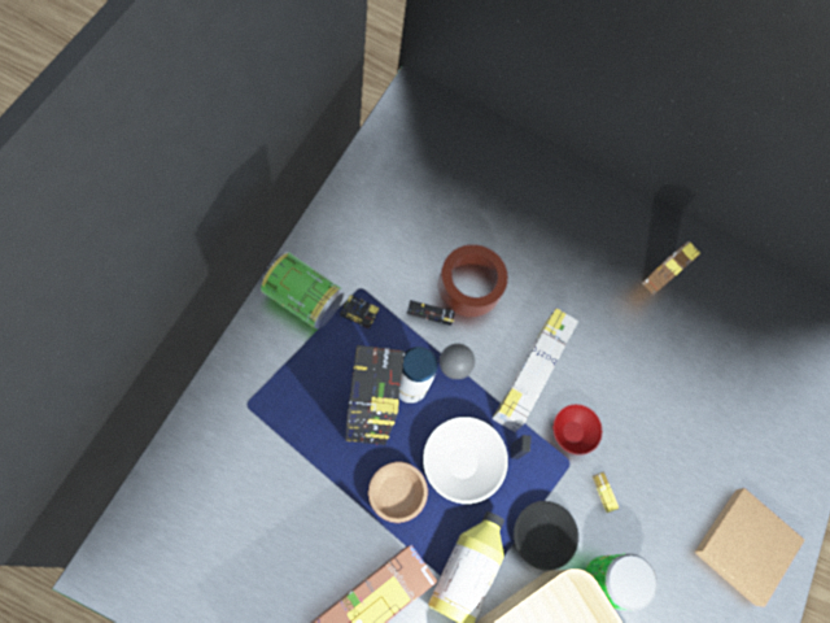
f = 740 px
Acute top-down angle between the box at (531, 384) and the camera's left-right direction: 59°
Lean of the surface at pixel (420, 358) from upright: 90°
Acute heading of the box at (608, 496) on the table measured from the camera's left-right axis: 72°
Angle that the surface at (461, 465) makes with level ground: 0°
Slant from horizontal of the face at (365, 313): 1°
